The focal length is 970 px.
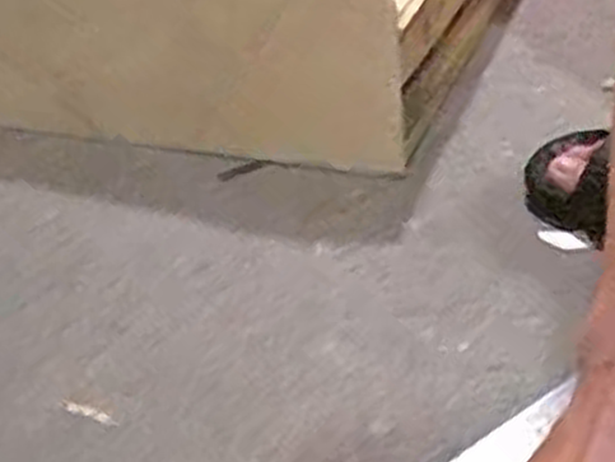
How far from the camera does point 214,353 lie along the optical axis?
1.848 feet

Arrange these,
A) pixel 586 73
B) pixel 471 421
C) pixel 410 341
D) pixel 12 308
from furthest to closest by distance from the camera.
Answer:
pixel 586 73 > pixel 12 308 > pixel 410 341 > pixel 471 421

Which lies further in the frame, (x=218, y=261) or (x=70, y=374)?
(x=218, y=261)

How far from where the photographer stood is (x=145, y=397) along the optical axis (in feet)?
1.770

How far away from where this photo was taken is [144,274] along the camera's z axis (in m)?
0.635

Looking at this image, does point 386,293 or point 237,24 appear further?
point 237,24

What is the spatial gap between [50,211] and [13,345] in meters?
0.129

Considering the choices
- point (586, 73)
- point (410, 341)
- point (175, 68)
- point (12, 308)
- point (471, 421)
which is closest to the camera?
point (471, 421)

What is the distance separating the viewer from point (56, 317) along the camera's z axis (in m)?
0.604

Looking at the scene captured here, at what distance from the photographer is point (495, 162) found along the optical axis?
2.294ft

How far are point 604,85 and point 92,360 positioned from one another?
0.461 meters

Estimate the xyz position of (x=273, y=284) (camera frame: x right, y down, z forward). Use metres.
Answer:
(-0.020, 0.032, 0.608)

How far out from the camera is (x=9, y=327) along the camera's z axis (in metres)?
0.603

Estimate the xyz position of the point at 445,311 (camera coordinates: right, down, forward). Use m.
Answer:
(0.081, 0.047, 0.571)

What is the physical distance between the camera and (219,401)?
53.1 centimetres

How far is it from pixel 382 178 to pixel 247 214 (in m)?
0.098

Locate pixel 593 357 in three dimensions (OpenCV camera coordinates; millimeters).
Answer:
(100, 44, 333)

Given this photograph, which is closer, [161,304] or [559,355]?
[559,355]

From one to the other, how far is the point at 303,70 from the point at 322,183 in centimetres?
8.2

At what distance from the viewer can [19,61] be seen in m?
0.736

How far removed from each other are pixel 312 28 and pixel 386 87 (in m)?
0.066

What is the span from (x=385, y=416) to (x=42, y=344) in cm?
20.8

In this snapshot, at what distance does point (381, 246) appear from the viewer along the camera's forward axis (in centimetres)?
62.4
